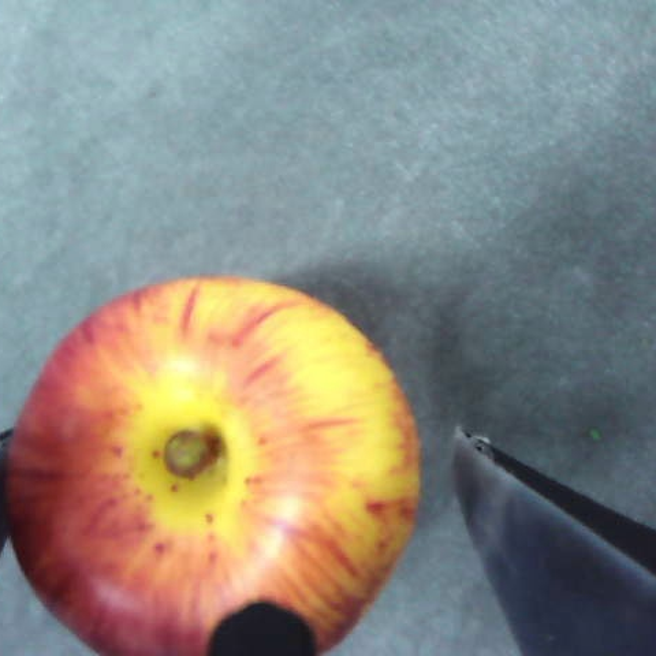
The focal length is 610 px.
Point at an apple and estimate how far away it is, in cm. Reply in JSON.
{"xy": [213, 447], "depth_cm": 9.0}
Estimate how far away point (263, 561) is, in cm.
8.5
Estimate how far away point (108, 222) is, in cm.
16.3
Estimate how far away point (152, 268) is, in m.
0.159
